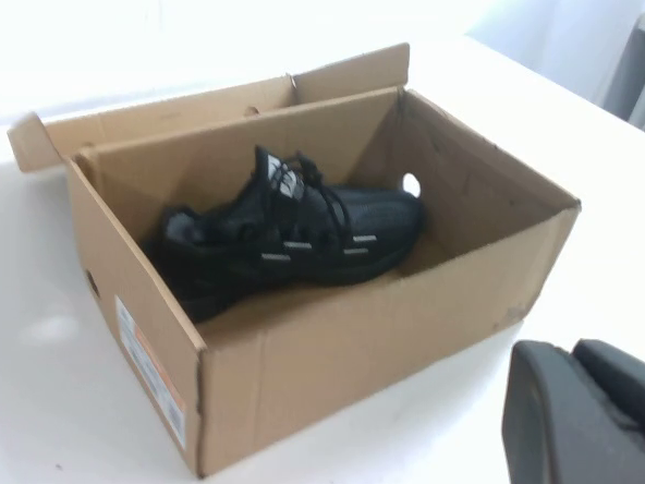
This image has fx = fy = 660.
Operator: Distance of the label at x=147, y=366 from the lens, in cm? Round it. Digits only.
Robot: 45
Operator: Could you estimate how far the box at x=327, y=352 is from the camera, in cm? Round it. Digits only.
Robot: 41
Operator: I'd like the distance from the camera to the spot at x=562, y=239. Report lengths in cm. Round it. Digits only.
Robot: 51
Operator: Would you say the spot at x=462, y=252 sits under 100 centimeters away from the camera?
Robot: yes
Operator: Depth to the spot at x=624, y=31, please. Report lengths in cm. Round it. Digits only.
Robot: 139
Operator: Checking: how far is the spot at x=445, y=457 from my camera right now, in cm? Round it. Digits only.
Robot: 46
